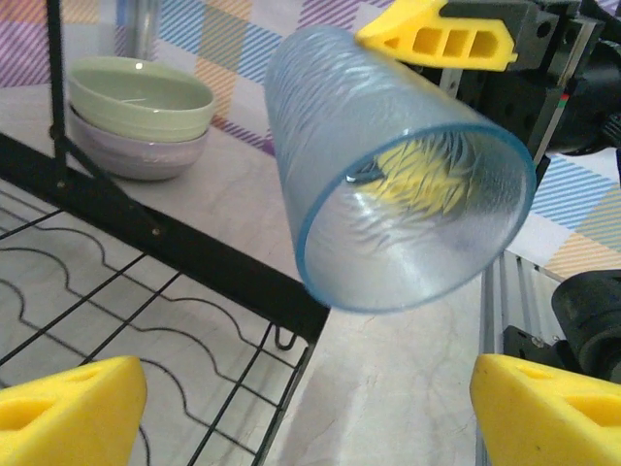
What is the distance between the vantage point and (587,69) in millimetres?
182

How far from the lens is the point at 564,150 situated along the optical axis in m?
0.21

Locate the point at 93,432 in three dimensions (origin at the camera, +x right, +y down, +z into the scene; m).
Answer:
(-0.041, 0.038, 0.072)

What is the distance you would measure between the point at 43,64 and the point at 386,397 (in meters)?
0.68

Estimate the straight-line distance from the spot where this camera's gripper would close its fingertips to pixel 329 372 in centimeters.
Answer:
24.2

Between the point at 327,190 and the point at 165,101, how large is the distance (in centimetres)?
46.2

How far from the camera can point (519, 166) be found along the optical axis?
4.65 inches

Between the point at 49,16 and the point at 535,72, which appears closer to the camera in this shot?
the point at 535,72

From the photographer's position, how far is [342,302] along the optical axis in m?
0.14

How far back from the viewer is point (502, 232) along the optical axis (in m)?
0.13

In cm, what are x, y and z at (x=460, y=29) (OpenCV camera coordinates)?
(6.4, -8.5, 15.6)

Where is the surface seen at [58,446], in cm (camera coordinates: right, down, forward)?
(-4.1, 3.5, 6.3)

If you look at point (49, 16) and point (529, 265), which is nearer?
point (49, 16)

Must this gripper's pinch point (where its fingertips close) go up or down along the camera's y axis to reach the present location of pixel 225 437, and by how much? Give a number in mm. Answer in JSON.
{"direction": "down", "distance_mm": 99}

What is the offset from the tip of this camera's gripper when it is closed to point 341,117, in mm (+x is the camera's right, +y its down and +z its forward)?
(11, -72, 27)

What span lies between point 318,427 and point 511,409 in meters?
0.23

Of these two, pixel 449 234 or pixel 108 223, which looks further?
pixel 108 223

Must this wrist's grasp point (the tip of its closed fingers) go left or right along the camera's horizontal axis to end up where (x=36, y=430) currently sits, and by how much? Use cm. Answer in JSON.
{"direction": "left", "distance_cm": 4.4}

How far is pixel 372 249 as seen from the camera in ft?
0.53

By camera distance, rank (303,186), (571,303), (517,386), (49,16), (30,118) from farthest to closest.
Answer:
(30,118) > (571,303) > (49,16) > (303,186) > (517,386)

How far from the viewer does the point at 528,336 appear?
0.43 meters

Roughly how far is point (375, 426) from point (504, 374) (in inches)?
9.61

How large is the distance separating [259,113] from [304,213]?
632 mm

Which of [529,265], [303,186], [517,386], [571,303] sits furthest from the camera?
[529,265]

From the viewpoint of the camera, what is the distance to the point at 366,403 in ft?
1.01

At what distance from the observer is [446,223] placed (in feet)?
0.50

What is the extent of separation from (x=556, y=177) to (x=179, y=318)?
553 mm
